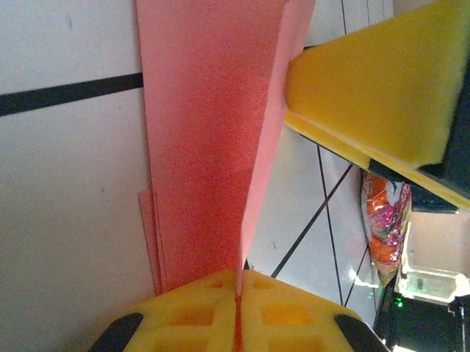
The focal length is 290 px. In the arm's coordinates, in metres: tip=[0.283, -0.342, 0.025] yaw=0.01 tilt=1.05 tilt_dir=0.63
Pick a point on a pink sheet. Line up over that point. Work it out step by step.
Pink sheet: at (216, 56)
Spot straight below the gripper: (209, 277)
Error right in the image ≈ -0.006 m, ignoring height (the point only appears right of the landing spot because of the viewpoint)
Error up in the image ≈ 0.075 m
Image right, in the arm's axes = (cos(yaw), sin(yaw)) = (cos(0.01), sin(0.01)) = (1.000, 0.010)
Image up, in the arm's axes = (-sin(yaw), cos(yaw)) = (-0.010, 1.000)
Move = error right × image right + error up × image up = -0.006 × (1.000, 0.010) + 0.075 × (-0.010, 1.000) = (-0.007, 0.075) m
New position = tip + move = (0.283, -0.342) + (-0.007, 0.075) = (0.276, -0.267) m
Distance to move = √((-0.007)² + 0.075²) = 0.075 m
Already lined up (within 0.02 m)? 0.075 ≥ 0.02, so no
